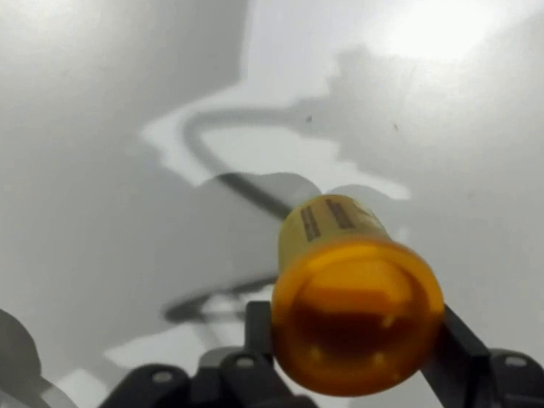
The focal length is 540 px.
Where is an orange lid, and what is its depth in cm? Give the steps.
Location: (356, 299)
Opposite edges: (273, 318), (443, 314)
Size in the image = √((443 − 273)² + (318 − 314)²) = 170 px
Physical size ≈ 4.8 cm
Depth = focal length × physical size ÷ size in the image = 540 × 4.8 ÷ 170 = 15.2 cm
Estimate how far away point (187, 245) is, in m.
0.238
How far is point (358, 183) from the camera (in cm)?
22.9
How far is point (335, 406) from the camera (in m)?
0.274
